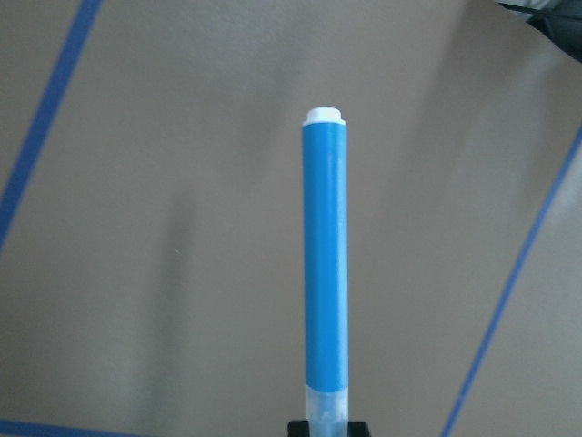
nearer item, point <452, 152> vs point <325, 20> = point <325, 20>
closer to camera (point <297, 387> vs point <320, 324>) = point <320, 324>
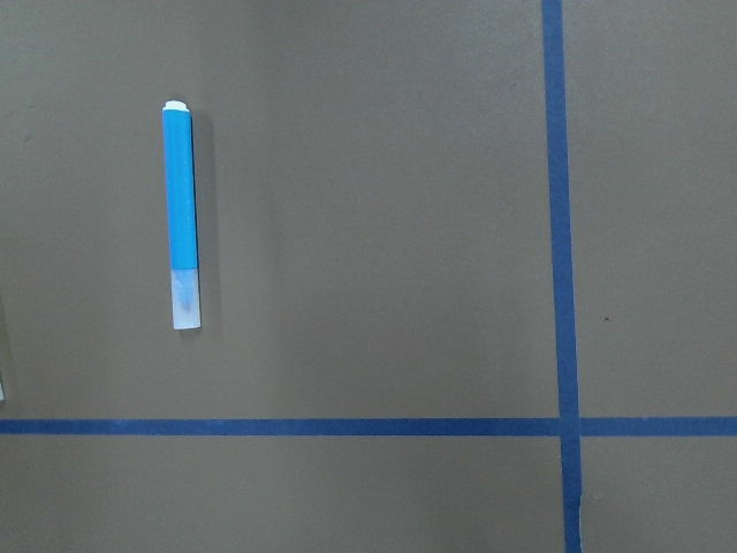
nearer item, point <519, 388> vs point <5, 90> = point <519, 388>
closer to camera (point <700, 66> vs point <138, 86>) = point <700, 66>
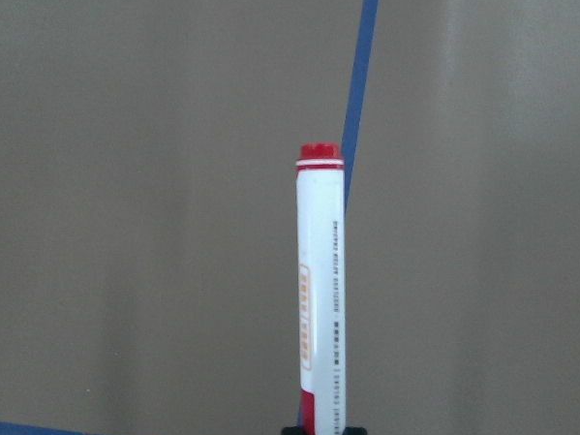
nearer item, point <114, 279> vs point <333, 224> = point <333, 224>
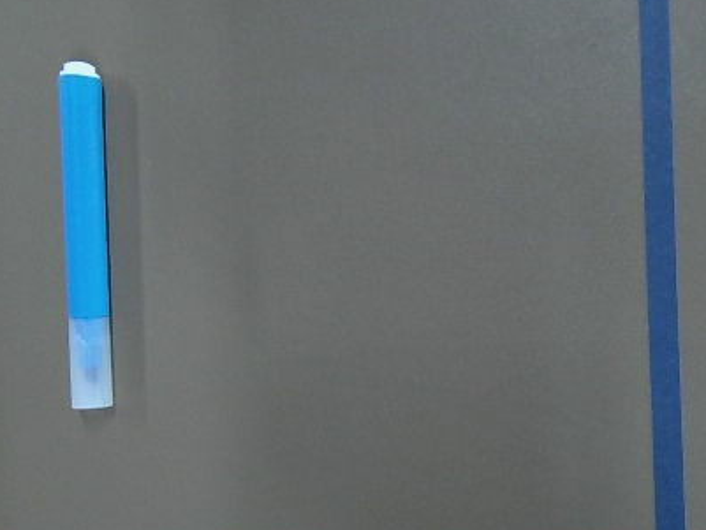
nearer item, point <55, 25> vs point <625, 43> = point <625, 43>
